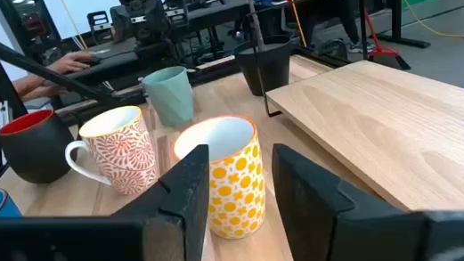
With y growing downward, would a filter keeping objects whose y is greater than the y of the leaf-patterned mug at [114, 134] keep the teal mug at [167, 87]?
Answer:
no
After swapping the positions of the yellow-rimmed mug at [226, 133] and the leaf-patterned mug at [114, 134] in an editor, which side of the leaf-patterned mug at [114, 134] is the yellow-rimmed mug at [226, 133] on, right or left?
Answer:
left
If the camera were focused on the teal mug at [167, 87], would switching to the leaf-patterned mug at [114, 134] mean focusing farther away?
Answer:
no
